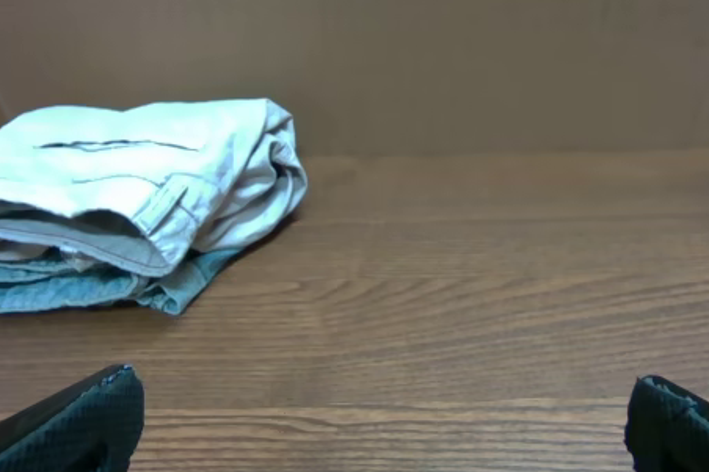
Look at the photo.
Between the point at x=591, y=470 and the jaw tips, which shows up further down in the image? the point at x=591, y=470
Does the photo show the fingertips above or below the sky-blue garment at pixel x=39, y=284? below
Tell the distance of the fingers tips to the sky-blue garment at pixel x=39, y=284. 38.2 centimeters
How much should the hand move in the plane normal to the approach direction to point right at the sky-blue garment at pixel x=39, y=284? left 26.0 centimeters and down 14.0 centimeters
